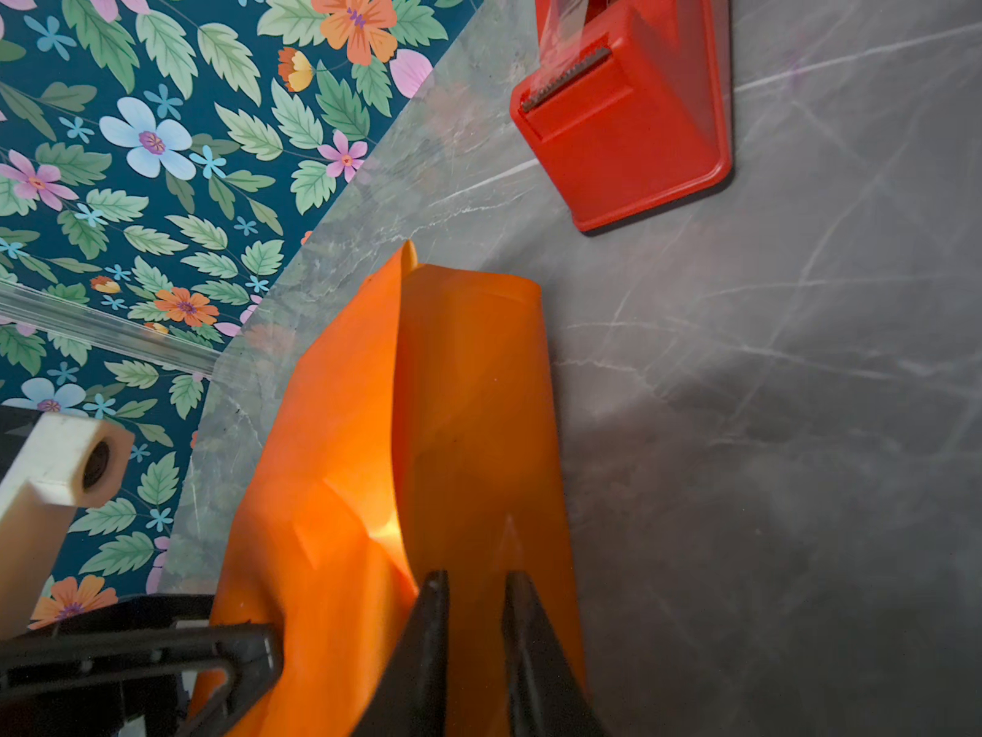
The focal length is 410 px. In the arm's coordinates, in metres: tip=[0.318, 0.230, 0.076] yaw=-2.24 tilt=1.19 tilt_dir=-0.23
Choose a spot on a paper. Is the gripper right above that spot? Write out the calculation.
Paper: pixel (448, 415)
Spot straight below the gripper: (468, 591)
Offset right in the picture ≈ -0.006 m
Offset up in the picture ≈ 0.041 m
Picture right, in the arm's axes = (cos(yaw), sin(yaw)) = (cos(-2.24), sin(-2.24)) = (-0.620, -0.784)
Picture up, in the arm's axes = (-sin(yaw), cos(yaw)) = (0.784, -0.620)
Move = offset right × picture right + offset up × picture up = -0.006 × (-0.620, -0.784) + 0.041 × (0.784, -0.620) = (0.036, -0.021) m
Target = tip + move = (0.318, 0.230) + (0.036, -0.021) = (0.354, 0.209) m
Distance to move = √(0.036² + (-0.021)²) = 0.042 m
Lined up (within 0.02 m)? 0.042 ≥ 0.02, so no
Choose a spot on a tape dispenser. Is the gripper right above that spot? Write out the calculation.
Tape dispenser: pixel (634, 115)
Spot straight below the gripper: (468, 591)
Offset right in the picture ≈ 0.059 m
Offset up in the picture ≈ 0.121 m
Picture right, in the arm's axes = (cos(yaw), sin(yaw)) = (cos(-2.24), sin(-2.24)) = (-0.620, -0.784)
Picture up, in the arm's axes = (-sin(yaw), cos(yaw)) = (0.784, -0.620)
Move = offset right × picture right + offset up × picture up = 0.059 × (-0.620, -0.784) + 0.121 × (0.784, -0.620) = (0.058, -0.121) m
Target = tip + move = (0.318, 0.230) + (0.058, -0.121) = (0.376, 0.109) m
Distance to move = √(0.058² + (-0.121)²) = 0.134 m
Lined up (within 0.02 m)? 0.134 ≥ 0.02, so no
